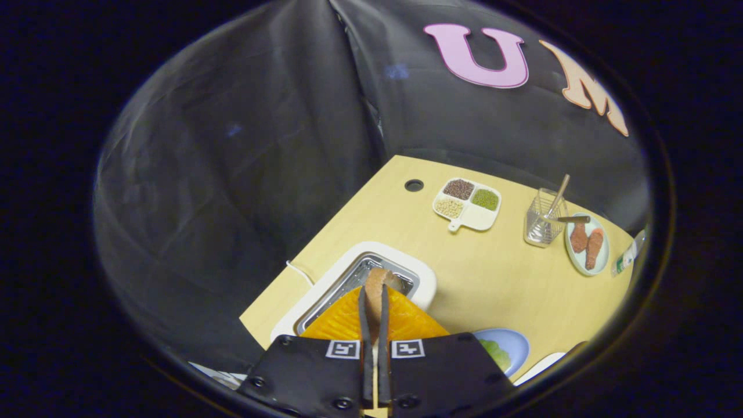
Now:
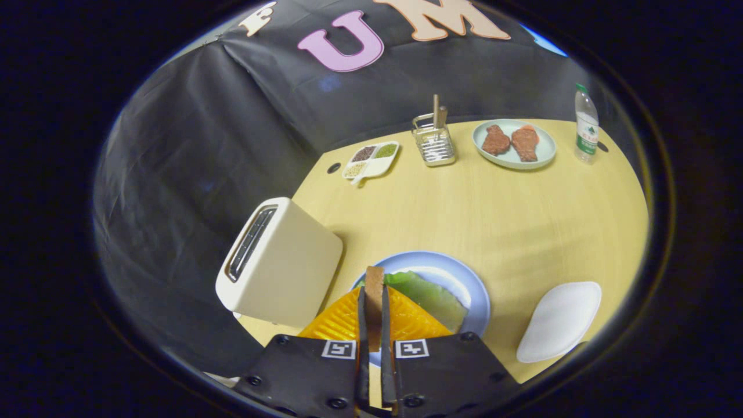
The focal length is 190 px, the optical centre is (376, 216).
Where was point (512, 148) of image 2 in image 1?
[585, 250]
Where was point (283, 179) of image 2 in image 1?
[339, 166]
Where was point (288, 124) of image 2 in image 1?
[369, 106]
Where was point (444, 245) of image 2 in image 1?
[514, 328]
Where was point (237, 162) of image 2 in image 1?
[293, 130]
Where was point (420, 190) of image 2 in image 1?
[513, 265]
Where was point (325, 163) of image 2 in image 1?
[401, 172]
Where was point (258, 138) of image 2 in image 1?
[329, 109]
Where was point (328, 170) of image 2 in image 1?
[406, 186]
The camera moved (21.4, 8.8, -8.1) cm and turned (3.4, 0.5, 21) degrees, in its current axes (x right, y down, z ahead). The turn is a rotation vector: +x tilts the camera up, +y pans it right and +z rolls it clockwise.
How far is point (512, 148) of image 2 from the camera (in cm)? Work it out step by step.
In image 1: (585, 250)
Lens distortion: too large to triangulate
Estimated depth ≈ 32.1 cm
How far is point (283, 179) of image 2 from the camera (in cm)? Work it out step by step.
In image 1: (339, 166)
Lens distortion: too large to triangulate
Estimated depth ≈ 77.3 cm
